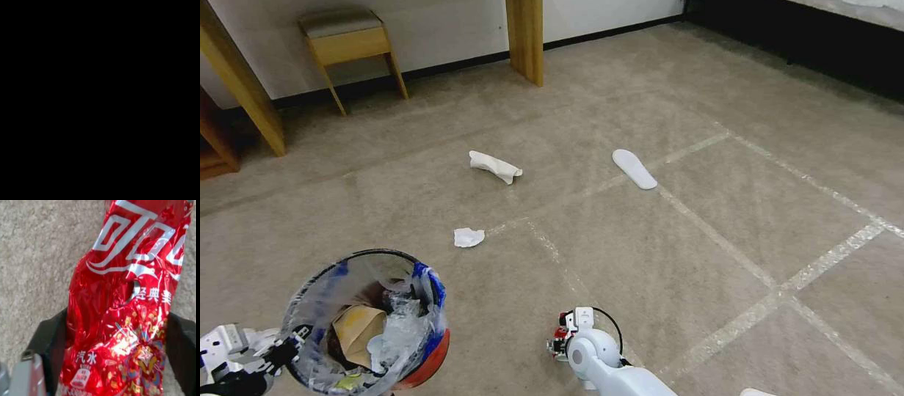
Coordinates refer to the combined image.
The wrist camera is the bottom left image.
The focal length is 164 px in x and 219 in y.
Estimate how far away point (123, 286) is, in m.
0.103
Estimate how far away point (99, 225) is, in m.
0.126
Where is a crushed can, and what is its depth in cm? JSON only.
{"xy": [126, 309], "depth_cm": 10.2}
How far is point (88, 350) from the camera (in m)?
0.103
